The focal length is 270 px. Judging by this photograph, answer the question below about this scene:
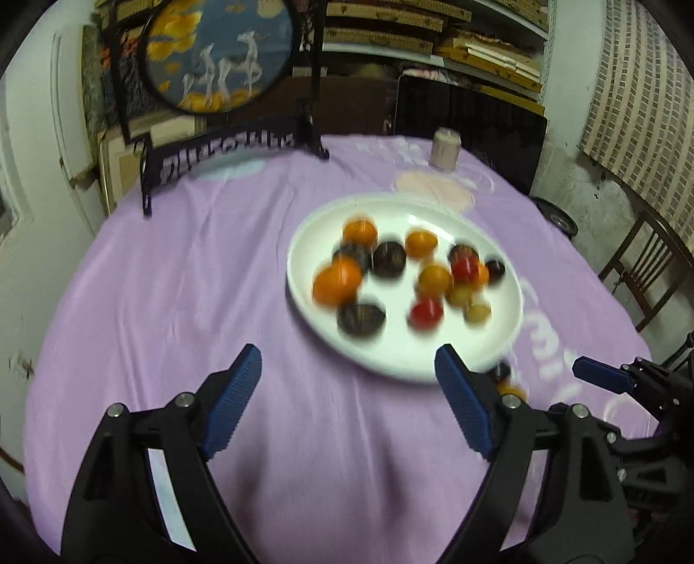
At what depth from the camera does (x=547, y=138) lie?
115.0 cm

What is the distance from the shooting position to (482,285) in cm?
26.5

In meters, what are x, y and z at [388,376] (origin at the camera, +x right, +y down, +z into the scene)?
(0.036, 0.086, 0.212)

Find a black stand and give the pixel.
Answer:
(217, 57)

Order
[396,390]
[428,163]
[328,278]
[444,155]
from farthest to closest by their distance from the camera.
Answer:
[428,163] → [444,155] → [328,278] → [396,390]

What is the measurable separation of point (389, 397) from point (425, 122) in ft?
4.100

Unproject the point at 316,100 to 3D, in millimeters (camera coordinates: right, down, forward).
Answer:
(-63, -378, 482)

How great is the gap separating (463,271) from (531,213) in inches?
13.76

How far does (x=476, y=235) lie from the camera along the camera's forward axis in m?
0.322

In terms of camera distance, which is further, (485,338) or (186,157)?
(186,157)

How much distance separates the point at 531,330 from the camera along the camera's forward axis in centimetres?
25.2

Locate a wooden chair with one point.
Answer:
(646, 269)

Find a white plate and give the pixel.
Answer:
(404, 360)

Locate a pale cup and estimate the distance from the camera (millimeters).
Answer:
(445, 150), 511 millimeters

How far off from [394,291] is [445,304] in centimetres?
5.7

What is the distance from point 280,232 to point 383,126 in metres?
1.069

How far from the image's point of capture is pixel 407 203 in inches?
13.95

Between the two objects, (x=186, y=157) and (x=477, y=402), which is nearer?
(x=477, y=402)

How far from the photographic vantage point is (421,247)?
0.961 feet

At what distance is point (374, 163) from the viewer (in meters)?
0.530

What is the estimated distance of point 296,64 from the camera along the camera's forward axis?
0.919 metres
